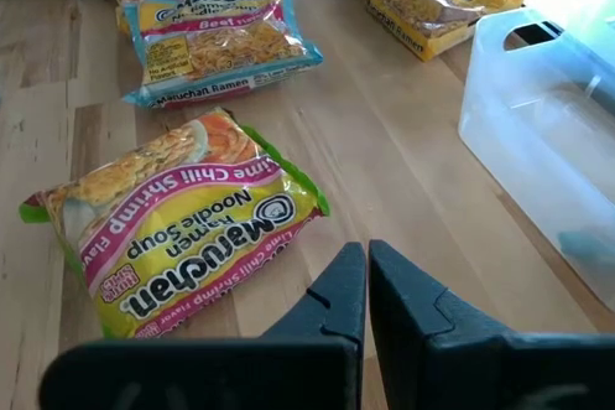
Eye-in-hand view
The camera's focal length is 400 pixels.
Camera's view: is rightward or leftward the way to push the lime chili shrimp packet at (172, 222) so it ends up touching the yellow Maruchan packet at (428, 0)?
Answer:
rightward
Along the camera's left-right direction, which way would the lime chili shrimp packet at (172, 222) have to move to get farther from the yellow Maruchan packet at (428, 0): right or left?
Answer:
left
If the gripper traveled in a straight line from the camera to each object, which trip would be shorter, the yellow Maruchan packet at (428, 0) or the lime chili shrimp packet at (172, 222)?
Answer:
the lime chili shrimp packet
